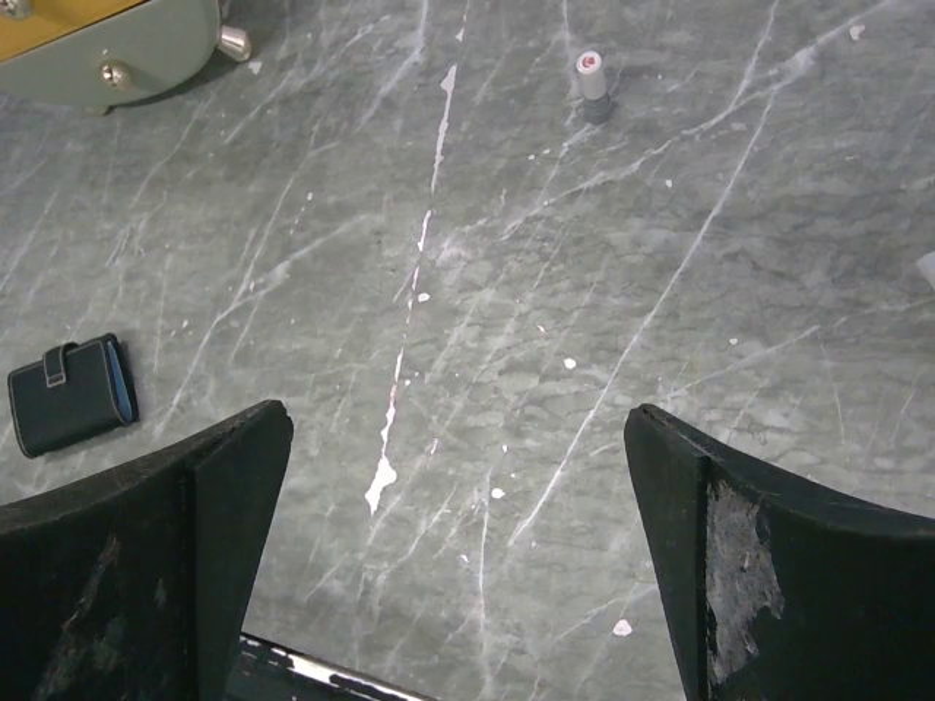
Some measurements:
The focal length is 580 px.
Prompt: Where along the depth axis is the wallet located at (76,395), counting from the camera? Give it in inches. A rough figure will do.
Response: 18 in

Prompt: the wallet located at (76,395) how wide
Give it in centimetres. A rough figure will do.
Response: 8 cm

